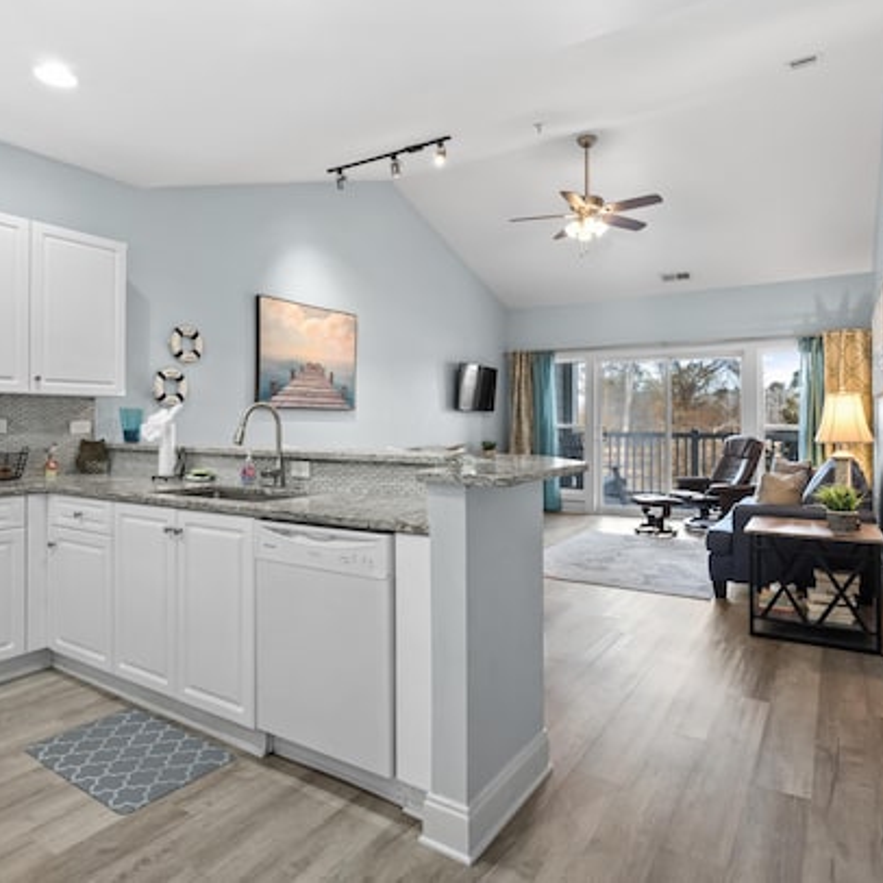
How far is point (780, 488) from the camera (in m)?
4.309
